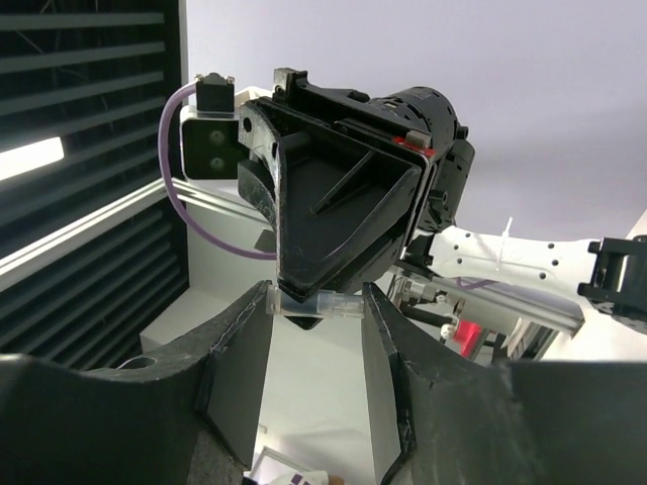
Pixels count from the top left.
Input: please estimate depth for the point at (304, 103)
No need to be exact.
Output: About 20cm.
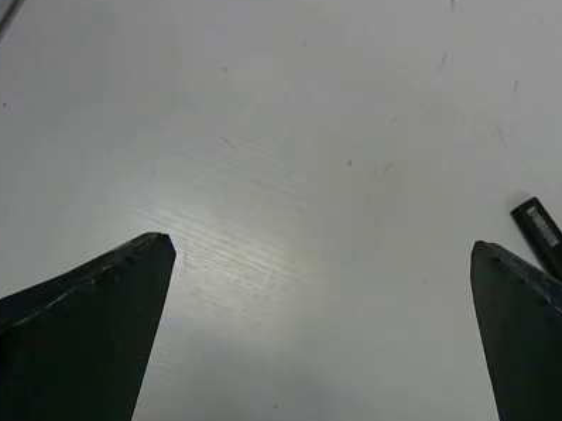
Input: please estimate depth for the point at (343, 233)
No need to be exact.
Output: About 40cm.
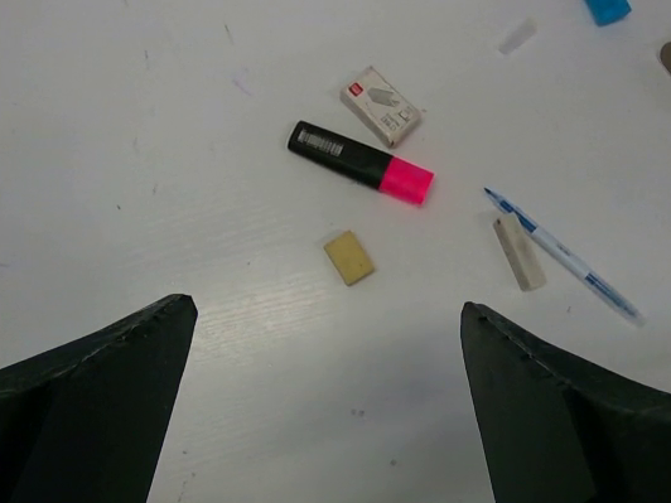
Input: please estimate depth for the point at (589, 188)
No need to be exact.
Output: About 36cm.
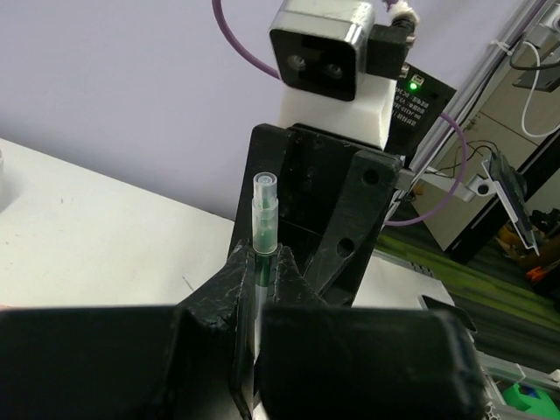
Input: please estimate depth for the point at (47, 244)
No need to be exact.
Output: About 53cm.
